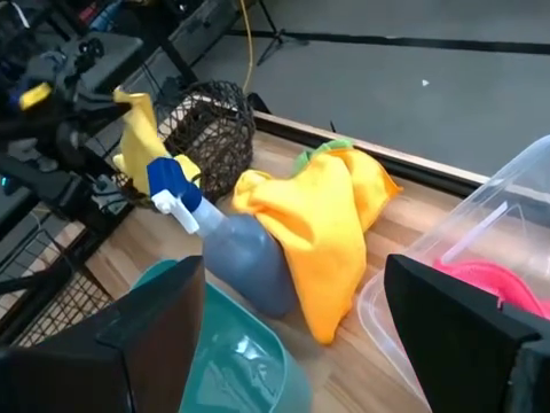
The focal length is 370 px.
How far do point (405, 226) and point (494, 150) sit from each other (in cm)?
124.2

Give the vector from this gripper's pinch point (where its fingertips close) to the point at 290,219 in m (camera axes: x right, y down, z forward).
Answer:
(0.012, -0.002, 0.374)

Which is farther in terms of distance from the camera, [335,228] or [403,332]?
[335,228]

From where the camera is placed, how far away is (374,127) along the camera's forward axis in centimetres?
189.0

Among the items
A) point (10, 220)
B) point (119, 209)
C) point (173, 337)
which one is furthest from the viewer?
point (10, 220)

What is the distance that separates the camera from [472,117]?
165.5cm

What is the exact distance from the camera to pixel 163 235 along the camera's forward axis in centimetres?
75.1

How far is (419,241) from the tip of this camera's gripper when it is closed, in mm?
255

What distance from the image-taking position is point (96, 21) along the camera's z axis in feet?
5.475

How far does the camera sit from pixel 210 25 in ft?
11.436

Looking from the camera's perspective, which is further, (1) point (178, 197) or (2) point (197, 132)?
(2) point (197, 132)

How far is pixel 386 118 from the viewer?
1886mm

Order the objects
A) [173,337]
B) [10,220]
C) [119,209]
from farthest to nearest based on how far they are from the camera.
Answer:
[10,220] → [119,209] → [173,337]

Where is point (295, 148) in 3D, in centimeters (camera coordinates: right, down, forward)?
(3.8, -11.0, 71.4)

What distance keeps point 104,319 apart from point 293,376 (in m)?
0.359

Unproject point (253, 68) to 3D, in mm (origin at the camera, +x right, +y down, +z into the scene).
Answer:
(-161, -1036, 2796)

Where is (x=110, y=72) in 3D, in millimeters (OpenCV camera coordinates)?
(-480, -389, 1071)

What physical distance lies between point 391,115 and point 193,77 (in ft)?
5.947

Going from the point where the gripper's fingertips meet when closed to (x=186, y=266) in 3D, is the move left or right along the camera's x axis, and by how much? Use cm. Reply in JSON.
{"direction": "left", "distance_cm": 3.1}

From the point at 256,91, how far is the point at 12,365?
270.0 cm

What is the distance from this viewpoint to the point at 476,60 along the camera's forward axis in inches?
72.37

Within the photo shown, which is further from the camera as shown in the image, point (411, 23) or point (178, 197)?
point (411, 23)

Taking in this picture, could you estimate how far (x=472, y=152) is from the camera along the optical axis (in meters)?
1.556

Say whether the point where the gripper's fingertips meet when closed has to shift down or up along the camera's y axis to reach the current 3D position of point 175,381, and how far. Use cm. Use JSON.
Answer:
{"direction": "down", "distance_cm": 2.0}

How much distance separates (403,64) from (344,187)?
6.025 ft

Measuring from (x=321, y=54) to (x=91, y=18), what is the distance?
147.0 cm

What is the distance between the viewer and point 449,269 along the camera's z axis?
0.348m
